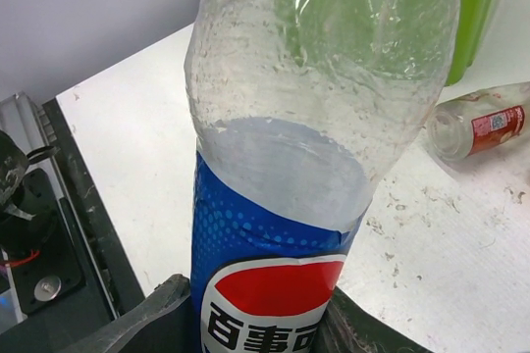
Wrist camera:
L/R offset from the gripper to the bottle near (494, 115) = 0.217 metres right
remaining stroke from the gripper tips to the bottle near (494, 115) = 0.245 metres
